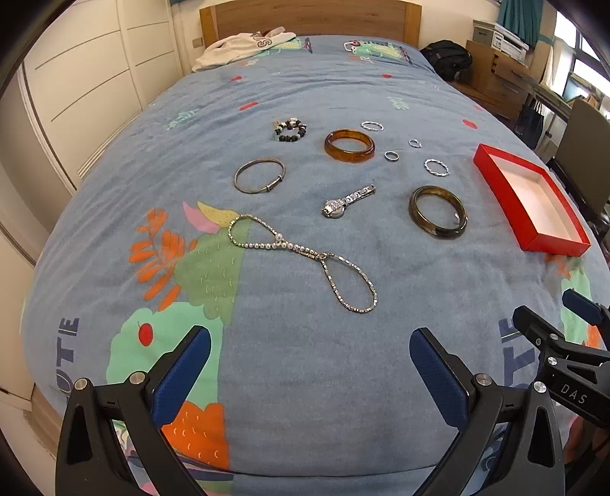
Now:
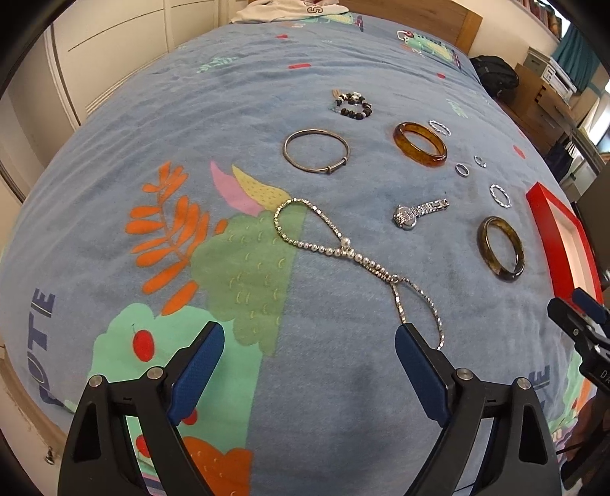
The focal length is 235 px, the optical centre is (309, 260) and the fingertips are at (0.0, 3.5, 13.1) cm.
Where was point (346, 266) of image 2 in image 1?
[282, 254]
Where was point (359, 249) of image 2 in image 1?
[291, 240]
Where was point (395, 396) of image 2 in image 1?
[334, 350]
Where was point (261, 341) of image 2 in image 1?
[222, 315]
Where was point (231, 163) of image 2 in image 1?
[197, 200]
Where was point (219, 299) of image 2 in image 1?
[194, 293]
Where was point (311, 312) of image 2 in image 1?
[256, 290]
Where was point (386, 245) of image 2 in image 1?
[315, 233]
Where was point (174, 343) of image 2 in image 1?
[166, 328]
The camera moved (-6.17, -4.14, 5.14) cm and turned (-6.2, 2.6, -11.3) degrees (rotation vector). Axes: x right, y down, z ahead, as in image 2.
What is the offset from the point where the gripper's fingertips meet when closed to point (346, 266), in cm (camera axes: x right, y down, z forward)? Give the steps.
Match in image 1: (282, 254)
Lens distortion: small
Corrected for the turn = (282, 254) rotated by (6.2, -2.6, 11.3) degrees = (275, 222)
Disparity in x = 275 − 346 = -71 px
Pixels from centre = 275 − 309 = -34 px
Depth = (focal length × move right − pixels from centre × move ahead) / disparity = (235 × (-6.17) − (-34) × 5.14) / (-71) = (-1449.95 − (-174.76)) / (-71) = -1275.19 / (-71) = 18.0 cm
Right of the camera = (x − centre x) × depth / focal length = (346 − 309) × 18.0 / 235 = 2.8 cm
Down from the camera = (y − centre y) × depth / focal length = (266 − 260) × 18.0 / 235 = 0.5 cm
Offset = (right, down, depth) − fingertips = (2.8, 0.5, 18.0) − (0.0, 3.5, 13.1) = (2.8, -3.0, 4.9) cm
Between the fingers? no
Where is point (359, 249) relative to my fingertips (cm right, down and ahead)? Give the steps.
Match in image 1: (291, 240)
Lens distortion: small
Corrected for the turn = (291, 240) rotated by (6.2, -2.6, 11.3) degrees = (287, 210)
Disparity in x = 287 − 359 = -72 px
Pixels from centre = 287 − 309 = -22 px
Depth = (focal length × move right − pixels from centre × move ahead) / disparity = (235 × (-6.17) − (-22) × 5.14) / (-72) = (-1449.95 − (-113.08)) / (-72) = -1336.87 / (-72) = 18.6 cm
Right of the camera = (x − centre x) × depth / focal length = (359 − 309) × 18.6 / 235 = 4.0 cm
Down from the camera = (y − centre y) × depth / focal length = (249 − 260) × 18.6 / 235 = -0.9 cm
Offset = (right, down, depth) − fingertips = (4.0, -0.9, 18.6) − (0.0, 3.5, 13.1) = (4.0, -4.4, 5.5) cm
Between the fingers? no
